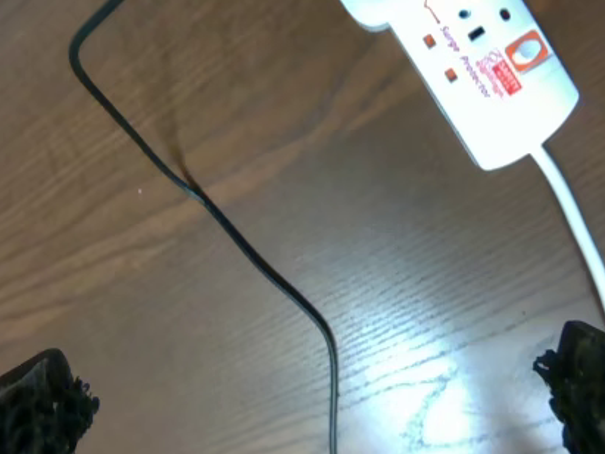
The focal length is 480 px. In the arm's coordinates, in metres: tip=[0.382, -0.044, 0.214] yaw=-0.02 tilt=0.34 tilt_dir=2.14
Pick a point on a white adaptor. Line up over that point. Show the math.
White adaptor: at (461, 9)
Spot straight below the gripper: (367, 210)
Offset right in the picture ≈ 0.050 m
Offset up in the picture ≈ 0.116 m
Picture right, in the arm's axes = (cos(yaw), sin(yaw)) = (cos(-0.02), sin(-0.02)) = (1.000, -0.020)
Picture up, in the arm's axes = (-sin(yaw), cos(yaw)) = (0.020, 1.000)
Move = offset right · picture right + offset up · picture up = 0.050 · (1.000, -0.020) + 0.116 · (0.020, 1.000) = (0.052, 0.115) m
Goal = tip + move = (0.382, -0.044) + (0.052, 0.115) = (0.434, 0.071) m
Distance to move = √(0.052² + 0.115²) = 0.126 m
Lined up before moving (within 0.02 m)? 0.126 ≥ 0.02, so no
